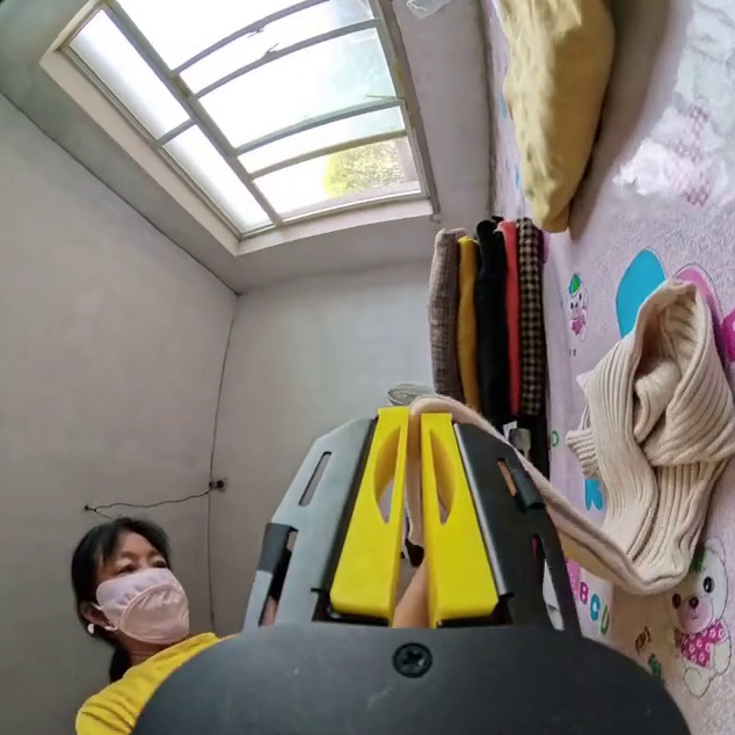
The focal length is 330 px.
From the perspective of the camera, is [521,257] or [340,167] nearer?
[521,257]

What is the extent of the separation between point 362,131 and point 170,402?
2.521 meters

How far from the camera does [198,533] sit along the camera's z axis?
100.58 inches

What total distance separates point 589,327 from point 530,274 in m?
0.372

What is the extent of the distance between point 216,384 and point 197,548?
5.181ft

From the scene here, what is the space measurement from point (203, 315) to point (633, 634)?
11.250 feet

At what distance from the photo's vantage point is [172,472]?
2430mm

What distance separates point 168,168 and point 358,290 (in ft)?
6.249

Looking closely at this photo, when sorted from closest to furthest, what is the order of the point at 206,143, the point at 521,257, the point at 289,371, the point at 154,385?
1. the point at 521,257
2. the point at 206,143
3. the point at 154,385
4. the point at 289,371

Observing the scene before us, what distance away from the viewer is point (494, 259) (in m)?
0.796

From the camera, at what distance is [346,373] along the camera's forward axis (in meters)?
2.692

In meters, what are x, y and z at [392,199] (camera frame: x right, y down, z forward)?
(0.167, -1.311, 2.382)

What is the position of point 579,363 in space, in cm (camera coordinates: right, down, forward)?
(39.4, -1.7, 52.9)

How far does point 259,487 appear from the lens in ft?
8.633

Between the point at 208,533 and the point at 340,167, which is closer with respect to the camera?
the point at 340,167

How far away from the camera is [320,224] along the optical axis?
2.598 m

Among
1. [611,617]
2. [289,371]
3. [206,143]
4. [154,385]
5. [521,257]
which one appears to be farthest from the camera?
[289,371]

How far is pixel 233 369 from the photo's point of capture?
3.128 m

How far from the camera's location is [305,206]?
2.590m

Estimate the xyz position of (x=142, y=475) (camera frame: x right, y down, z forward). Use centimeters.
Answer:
(-179.4, 78.1, 213.7)

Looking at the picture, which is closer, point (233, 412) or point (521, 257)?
point (521, 257)

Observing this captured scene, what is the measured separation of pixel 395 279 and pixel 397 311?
0.312 metres

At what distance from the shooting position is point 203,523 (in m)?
2.640
